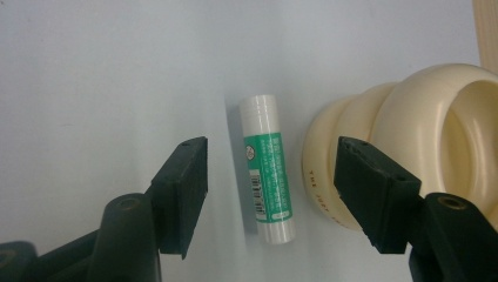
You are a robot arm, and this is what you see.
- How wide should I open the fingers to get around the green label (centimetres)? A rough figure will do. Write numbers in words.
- two centimetres
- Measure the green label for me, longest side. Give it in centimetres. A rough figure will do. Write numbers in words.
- five centimetres
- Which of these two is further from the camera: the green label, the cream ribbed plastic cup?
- the green label
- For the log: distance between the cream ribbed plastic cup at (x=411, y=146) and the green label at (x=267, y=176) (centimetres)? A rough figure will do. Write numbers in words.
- eight centimetres
